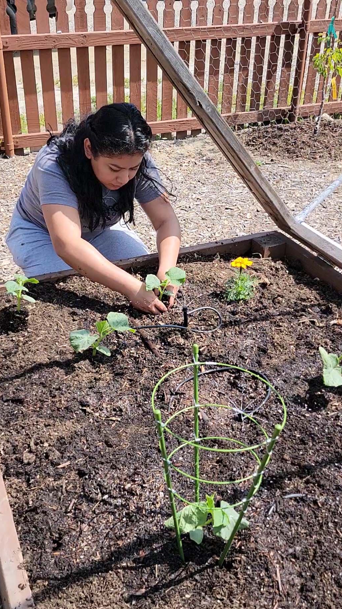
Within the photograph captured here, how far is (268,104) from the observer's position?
6567 mm

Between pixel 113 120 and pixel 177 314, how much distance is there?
81 centimetres

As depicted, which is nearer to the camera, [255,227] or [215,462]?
[215,462]

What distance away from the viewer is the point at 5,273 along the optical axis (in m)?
3.72

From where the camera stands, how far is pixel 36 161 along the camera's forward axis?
246 cm

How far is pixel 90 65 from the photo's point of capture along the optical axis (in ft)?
33.4

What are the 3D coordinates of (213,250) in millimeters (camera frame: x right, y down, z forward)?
(210, -263, 2781)

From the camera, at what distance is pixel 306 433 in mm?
1784

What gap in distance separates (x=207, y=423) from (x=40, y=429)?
54 centimetres

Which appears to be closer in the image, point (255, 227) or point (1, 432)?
point (1, 432)

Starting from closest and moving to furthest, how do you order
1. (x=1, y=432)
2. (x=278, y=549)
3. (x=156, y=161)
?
(x=278, y=549) < (x=1, y=432) < (x=156, y=161)

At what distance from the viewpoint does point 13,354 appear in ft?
6.89

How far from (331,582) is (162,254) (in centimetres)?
153

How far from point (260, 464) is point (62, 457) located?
29.2 inches

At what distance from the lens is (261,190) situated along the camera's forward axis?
2.65m

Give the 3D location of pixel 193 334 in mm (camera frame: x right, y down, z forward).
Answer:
(87, 118, 2228)

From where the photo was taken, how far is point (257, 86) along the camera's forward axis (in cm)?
652

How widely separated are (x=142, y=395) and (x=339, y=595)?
33.7 inches

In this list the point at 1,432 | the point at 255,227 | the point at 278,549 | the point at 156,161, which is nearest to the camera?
the point at 278,549

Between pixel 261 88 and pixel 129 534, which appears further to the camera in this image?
pixel 261 88

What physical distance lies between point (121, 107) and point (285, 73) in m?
4.92

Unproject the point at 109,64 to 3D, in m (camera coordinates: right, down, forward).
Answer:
(-1.14, -4.43, 10.43)

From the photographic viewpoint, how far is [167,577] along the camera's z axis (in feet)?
4.59
